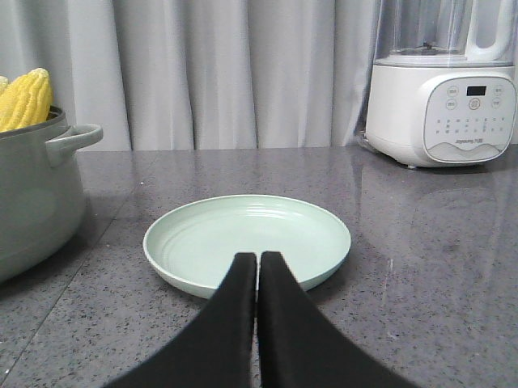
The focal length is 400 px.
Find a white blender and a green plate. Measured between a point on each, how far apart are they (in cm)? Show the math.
White blender: pixel (441, 111), depth ~ 60.8 cm
Green plate: pixel (191, 244), depth ~ 41.3 cm
Gap in the image plane ~ 38.3 cm
Depth gap = 60.8 - 41.3 = 19.5 cm
Straight-line distance = sqrt(gap in the image plane**2 + depth gap**2) = sqrt(38.3**2 + 19.5**2) = 43.0 cm
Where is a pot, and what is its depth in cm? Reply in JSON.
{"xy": [42, 196], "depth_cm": 35.5}
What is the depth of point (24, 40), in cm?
71.9
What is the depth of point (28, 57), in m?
0.734
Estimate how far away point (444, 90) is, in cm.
59.9
